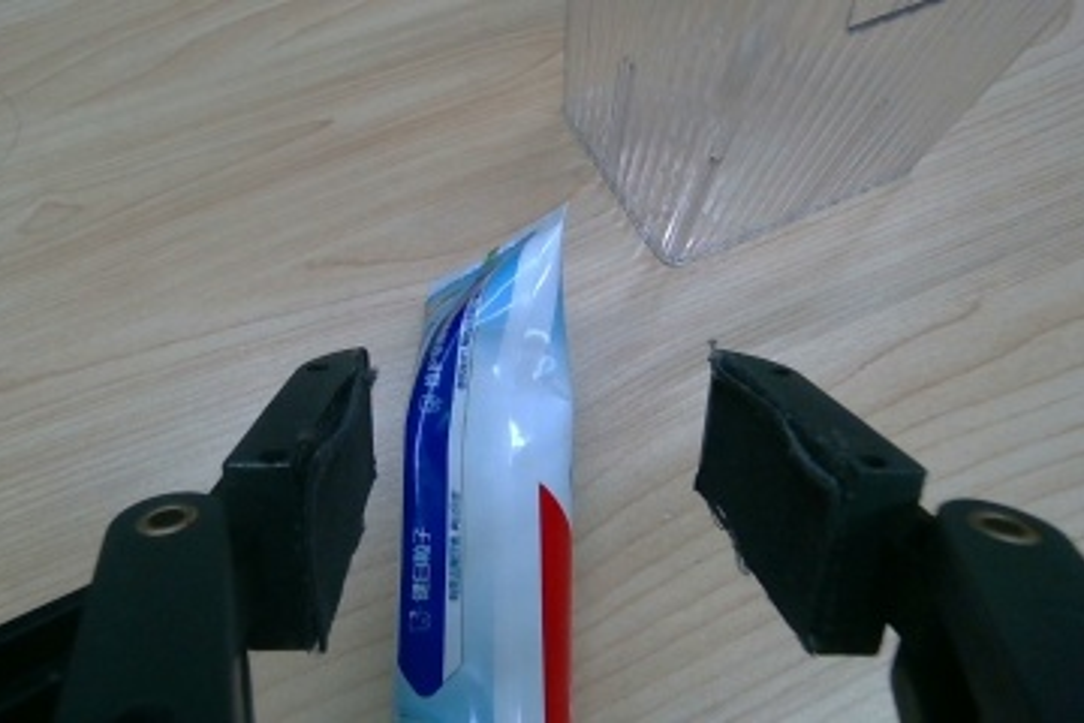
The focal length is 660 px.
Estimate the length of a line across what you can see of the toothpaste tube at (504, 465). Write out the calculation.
Physical size ≈ 4.1 cm
Edge pixels: (404, 465), (570, 465)
Size in pixels = 570 - 404 = 166 px
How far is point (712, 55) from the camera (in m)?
0.144
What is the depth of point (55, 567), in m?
0.177
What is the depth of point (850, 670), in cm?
16.2
